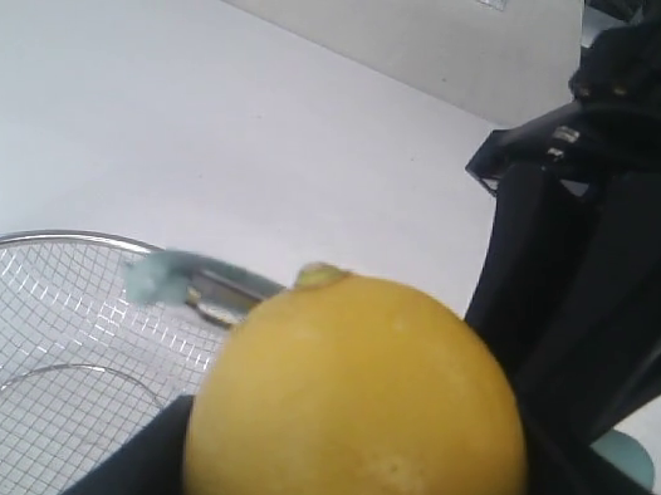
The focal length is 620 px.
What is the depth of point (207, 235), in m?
0.45
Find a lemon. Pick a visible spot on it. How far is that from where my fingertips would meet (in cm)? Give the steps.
Where the fingertips would meet: at (353, 438), depth ≈ 12.0 cm
Lemon: at (356, 446), depth ≈ 8.2 cm
Ahead = object depth - fingertip depth = 8.2 - 12.0 = -3.8 cm
Right of the fingertips ≈ 0.0 cm
Down from the fingertips ≈ -0.9 cm
Straight-line distance = √(ahead² + right² + down²) = √((-3.8)² + 0.0² + (-0.9)²) = 3.9 cm
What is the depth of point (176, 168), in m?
0.49
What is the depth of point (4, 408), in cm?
31.2
